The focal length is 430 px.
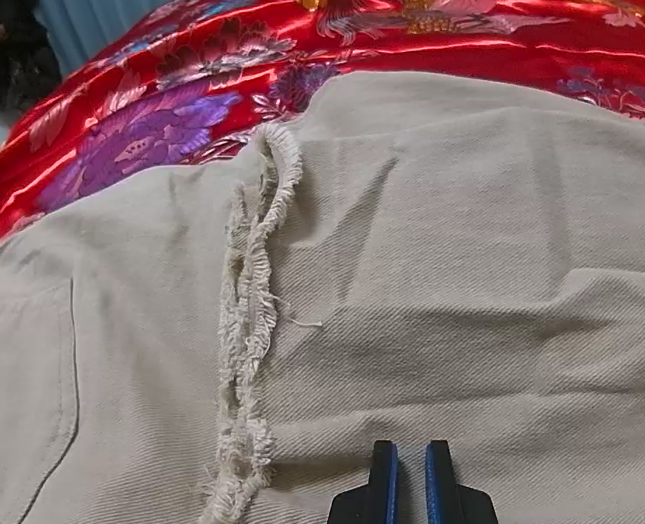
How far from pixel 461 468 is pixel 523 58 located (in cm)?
30.2

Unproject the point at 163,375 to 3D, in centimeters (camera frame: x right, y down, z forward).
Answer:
(-5.4, 3.5, 13.3)

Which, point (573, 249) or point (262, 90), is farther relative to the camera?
point (262, 90)

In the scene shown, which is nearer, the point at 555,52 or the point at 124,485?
the point at 124,485

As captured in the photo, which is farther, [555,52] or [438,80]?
[555,52]

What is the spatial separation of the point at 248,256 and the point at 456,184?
0.07 metres

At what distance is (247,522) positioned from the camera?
101 millimetres

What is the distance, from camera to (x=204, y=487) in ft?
0.36

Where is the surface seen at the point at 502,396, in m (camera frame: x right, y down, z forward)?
(0.049, 0.036, 0.107)

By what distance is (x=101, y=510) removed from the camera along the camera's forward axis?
103mm

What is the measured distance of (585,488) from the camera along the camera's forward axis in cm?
8.6

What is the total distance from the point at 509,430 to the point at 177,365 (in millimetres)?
106

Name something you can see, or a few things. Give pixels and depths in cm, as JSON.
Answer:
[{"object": "red satin cover", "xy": [410, 16], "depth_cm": 40.0}]

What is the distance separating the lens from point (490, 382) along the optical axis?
11.0 cm

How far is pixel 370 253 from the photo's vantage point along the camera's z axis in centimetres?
13.5

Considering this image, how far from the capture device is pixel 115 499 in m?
0.10

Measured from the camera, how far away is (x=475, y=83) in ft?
0.61

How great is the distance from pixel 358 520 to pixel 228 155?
219 mm
